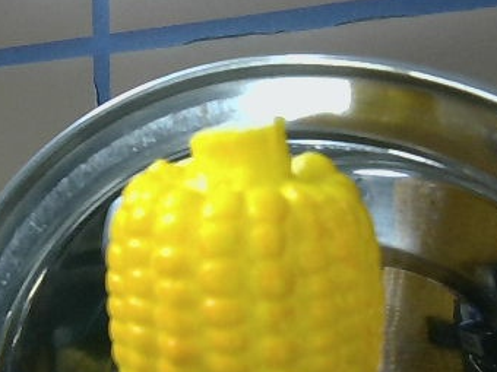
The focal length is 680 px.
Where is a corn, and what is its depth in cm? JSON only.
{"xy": [241, 333], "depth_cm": 12.0}
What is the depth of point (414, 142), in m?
0.17
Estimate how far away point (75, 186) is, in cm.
20.1
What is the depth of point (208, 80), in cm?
18.1
